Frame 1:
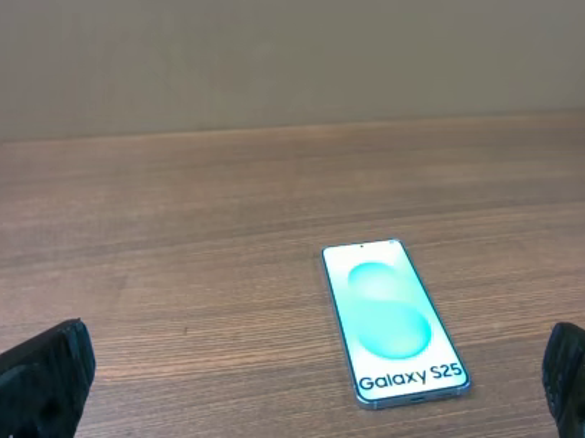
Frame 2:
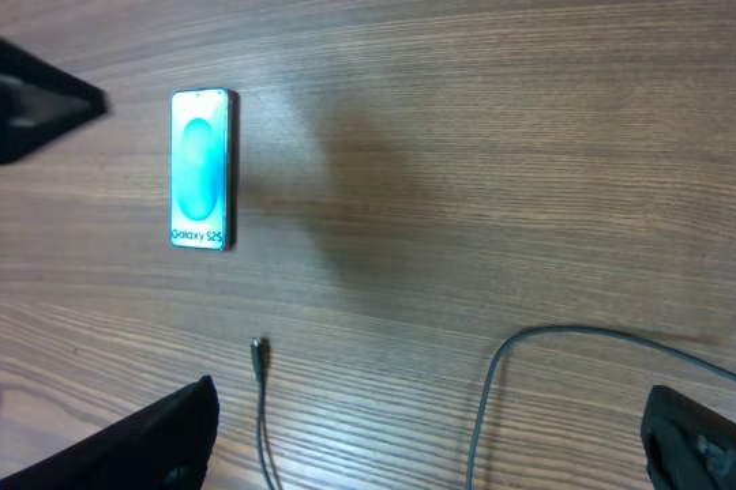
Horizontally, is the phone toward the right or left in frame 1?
right
